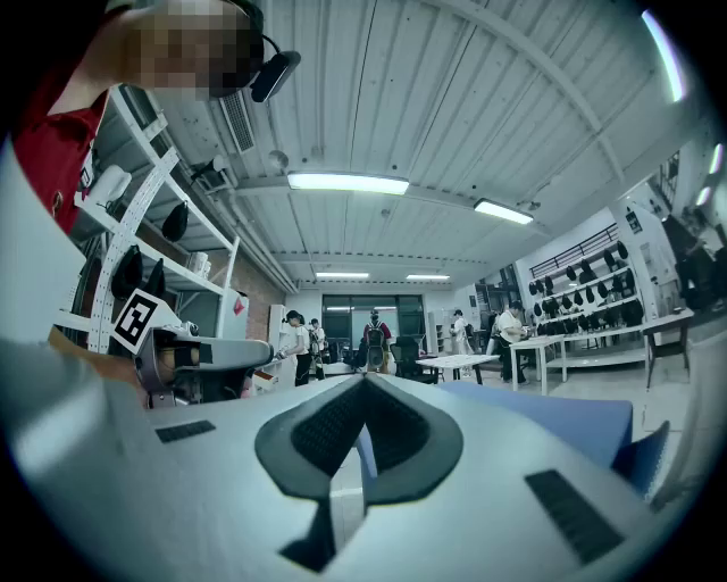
Depth to the spot at pixel x=373, y=305, please. Measure in m.
=> 5.0
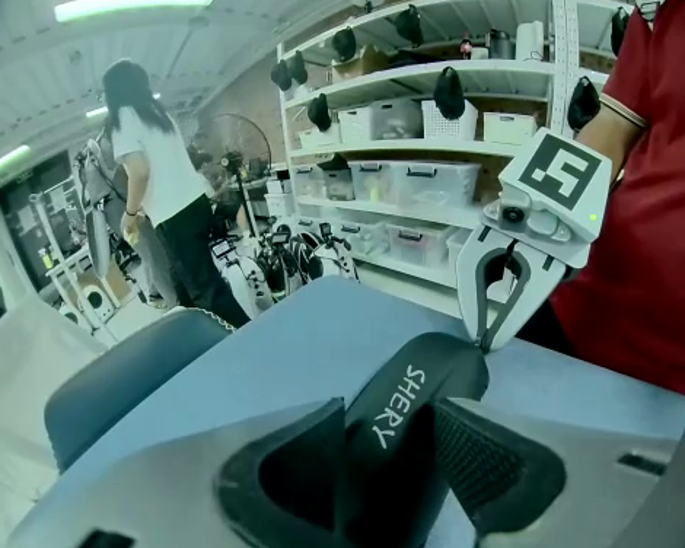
Depth to the spot at pixel x=344, y=340, please. Measure in m.
=> 0.2
